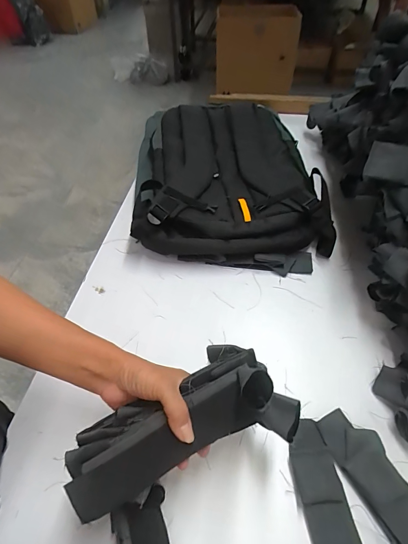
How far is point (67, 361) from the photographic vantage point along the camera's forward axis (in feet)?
1.059

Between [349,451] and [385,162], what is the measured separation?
1.172 ft

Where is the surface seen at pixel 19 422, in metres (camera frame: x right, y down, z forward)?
(-0.233, 0.189, 0.412)

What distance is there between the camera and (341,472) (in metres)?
0.368

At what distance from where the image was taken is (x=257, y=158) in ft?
2.442

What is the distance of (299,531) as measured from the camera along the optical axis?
34.0cm

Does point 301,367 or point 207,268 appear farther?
point 207,268

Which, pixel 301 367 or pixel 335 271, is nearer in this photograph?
pixel 301 367

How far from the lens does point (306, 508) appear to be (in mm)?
343

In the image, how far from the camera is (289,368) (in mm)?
457

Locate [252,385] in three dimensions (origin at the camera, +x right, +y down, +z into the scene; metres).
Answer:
(0.043, 0.101, 0.290)

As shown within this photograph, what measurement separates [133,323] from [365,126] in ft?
1.605

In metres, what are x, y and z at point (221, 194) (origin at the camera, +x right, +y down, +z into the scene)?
(0.035, -0.152, 0.639)

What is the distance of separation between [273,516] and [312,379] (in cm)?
16.9

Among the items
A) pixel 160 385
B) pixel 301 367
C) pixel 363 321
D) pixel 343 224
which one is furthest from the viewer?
pixel 343 224

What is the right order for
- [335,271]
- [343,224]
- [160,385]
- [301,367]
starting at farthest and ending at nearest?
[343,224] → [335,271] → [301,367] → [160,385]

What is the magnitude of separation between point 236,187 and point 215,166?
0.090 meters

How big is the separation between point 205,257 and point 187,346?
16.4 centimetres

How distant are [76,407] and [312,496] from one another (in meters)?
0.304

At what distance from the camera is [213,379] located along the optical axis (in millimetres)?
332

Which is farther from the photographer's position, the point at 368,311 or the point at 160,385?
the point at 368,311

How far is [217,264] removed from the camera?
0.590 metres

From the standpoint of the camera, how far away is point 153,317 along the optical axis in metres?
0.524
